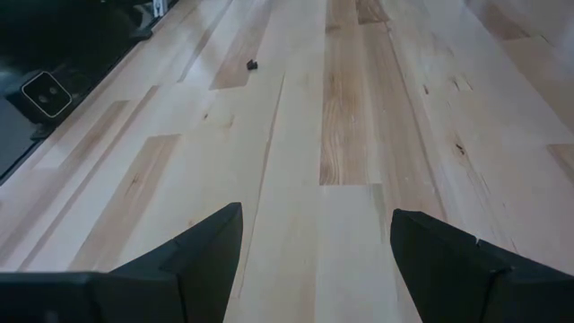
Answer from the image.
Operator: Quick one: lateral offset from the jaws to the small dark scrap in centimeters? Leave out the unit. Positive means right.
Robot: -5.3
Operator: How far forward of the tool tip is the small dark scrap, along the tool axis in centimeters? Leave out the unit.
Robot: 28.1
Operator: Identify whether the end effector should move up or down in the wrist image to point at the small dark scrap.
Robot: up
